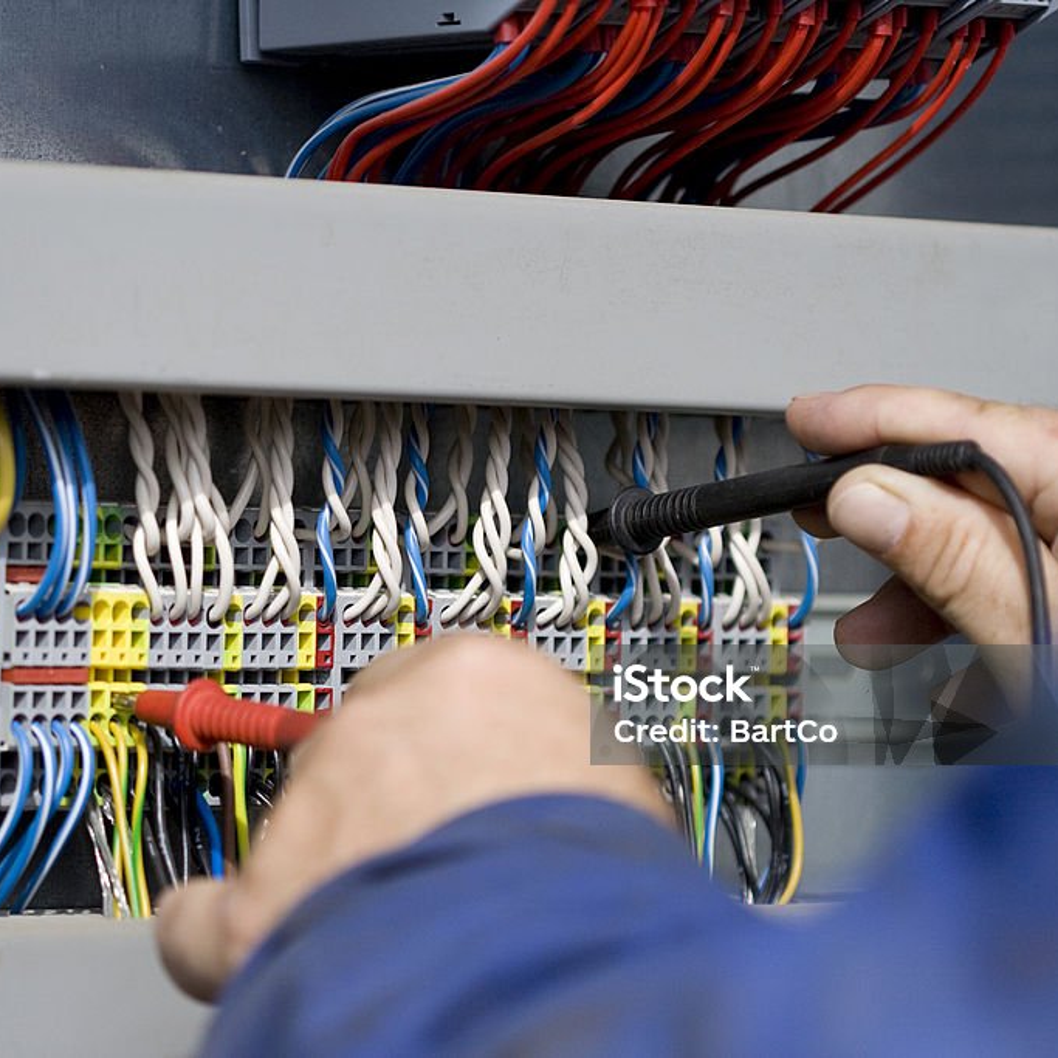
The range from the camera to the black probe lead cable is 20.6 inches.
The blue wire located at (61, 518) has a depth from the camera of 23.2 inches.
